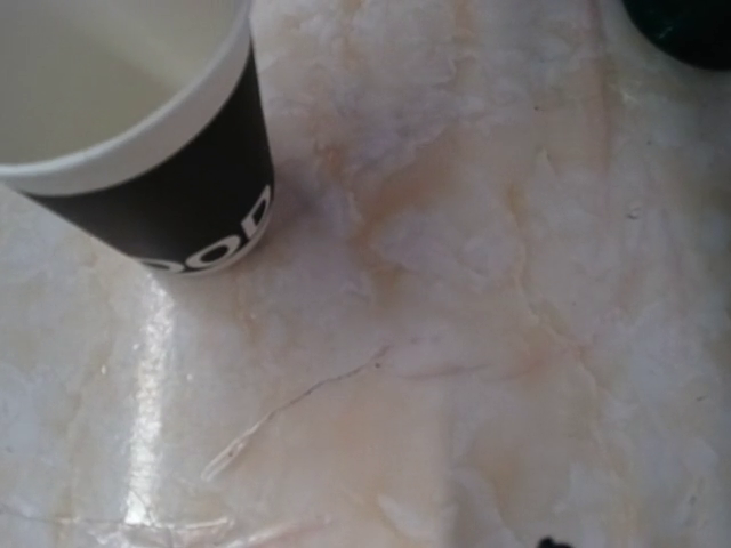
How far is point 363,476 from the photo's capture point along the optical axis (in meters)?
0.191

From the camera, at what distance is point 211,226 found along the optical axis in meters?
0.169

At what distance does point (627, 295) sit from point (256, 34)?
0.192m

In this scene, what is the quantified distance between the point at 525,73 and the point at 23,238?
0.737ft

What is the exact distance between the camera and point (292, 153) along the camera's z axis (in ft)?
0.754

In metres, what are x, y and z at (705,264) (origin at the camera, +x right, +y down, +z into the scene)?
(0.135, -0.004, 0.208)

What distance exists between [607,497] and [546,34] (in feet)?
0.637

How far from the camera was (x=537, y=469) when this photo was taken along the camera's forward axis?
0.618 ft

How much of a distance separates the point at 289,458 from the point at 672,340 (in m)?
0.145

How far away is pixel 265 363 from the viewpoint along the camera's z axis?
20.4 centimetres

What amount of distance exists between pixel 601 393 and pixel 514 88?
12.9 centimetres

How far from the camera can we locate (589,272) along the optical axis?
0.209m

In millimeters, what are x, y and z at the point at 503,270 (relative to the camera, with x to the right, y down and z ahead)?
(53, -2, 211)

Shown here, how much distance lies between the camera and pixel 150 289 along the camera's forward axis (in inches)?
8.44

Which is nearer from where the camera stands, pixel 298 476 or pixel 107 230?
pixel 107 230

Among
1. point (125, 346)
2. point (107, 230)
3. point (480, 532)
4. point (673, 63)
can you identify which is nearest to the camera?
point (107, 230)

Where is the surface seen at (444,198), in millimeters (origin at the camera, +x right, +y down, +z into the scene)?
(33, -29, 221)

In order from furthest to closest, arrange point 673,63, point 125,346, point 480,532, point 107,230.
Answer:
point 673,63 → point 125,346 → point 480,532 → point 107,230

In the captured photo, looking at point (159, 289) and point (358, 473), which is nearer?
point (358, 473)

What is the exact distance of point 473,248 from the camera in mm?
214

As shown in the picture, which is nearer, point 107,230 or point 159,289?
point 107,230

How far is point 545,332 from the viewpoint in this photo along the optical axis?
20.3cm

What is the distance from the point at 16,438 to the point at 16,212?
0.095 metres
